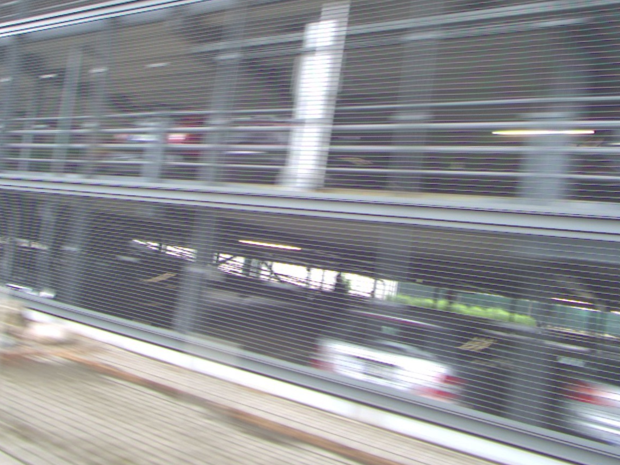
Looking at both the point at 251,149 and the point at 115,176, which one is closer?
the point at 251,149

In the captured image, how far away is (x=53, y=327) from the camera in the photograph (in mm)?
6649

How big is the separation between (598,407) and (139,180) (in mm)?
6251

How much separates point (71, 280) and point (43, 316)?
757mm

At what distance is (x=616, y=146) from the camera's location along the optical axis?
15.0 feet

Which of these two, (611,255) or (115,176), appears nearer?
(611,255)

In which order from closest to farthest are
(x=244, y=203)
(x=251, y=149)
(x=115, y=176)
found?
(x=244, y=203) < (x=251, y=149) < (x=115, y=176)

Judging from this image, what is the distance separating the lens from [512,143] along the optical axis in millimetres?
4910

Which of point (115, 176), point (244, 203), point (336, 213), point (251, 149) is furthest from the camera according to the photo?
point (115, 176)

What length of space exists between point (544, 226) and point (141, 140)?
650 cm

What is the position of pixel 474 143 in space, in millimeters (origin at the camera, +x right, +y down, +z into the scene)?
(1522, -788, 5028)

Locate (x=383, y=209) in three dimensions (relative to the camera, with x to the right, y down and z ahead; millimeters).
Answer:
(734, -217, 5410)

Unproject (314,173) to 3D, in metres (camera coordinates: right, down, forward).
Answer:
(0.04, -0.63, 5.91)

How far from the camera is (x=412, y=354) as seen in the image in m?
5.50

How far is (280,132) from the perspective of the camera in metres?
6.56

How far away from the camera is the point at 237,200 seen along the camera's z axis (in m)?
6.32

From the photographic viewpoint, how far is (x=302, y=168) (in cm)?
603

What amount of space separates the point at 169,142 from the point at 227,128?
2.91ft

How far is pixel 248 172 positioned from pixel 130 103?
7.12ft

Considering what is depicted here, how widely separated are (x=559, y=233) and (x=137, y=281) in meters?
5.01

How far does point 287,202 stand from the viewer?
600 cm

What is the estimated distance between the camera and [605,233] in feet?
14.6

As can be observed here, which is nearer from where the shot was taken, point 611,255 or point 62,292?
point 611,255
